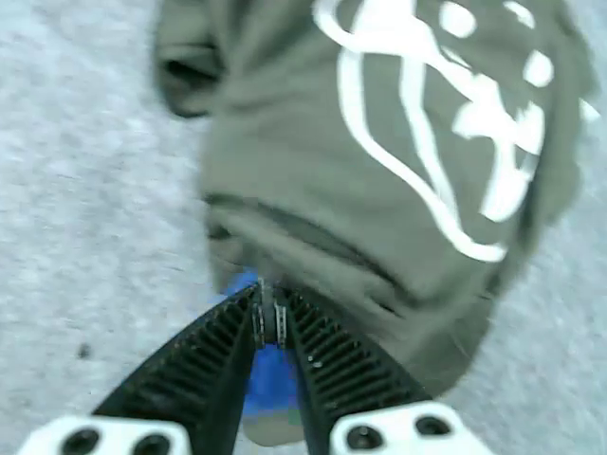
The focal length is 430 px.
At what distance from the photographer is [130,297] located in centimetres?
18.6

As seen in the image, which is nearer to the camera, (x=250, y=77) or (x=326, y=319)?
(x=326, y=319)

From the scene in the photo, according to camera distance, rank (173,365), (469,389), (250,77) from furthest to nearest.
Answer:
(469,389), (250,77), (173,365)

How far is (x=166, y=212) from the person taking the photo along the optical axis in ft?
0.60

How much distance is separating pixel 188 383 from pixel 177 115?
127mm

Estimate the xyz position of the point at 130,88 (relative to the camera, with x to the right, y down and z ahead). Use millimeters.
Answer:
(-67, -55, 178)

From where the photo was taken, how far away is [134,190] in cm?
18.2

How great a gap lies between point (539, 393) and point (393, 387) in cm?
18.8

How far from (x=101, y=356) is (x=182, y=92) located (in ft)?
0.39

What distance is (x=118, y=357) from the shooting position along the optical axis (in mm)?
187

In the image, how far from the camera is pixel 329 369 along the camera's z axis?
0.09 meters

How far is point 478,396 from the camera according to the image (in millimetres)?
221

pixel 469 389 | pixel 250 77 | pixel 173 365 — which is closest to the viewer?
pixel 173 365

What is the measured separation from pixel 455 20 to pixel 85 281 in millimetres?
194

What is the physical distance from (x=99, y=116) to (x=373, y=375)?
0.15 metres

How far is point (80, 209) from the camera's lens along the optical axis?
18.0 cm

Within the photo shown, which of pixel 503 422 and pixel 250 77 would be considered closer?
pixel 250 77

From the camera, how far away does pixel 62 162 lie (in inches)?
6.98

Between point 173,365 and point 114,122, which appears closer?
point 173,365

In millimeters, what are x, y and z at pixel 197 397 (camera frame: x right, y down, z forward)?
(-18, 34, 83)

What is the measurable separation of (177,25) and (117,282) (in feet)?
0.36

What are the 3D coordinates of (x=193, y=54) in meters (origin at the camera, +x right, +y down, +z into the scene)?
(-0.041, -0.070, 0.179)

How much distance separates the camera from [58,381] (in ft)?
0.60
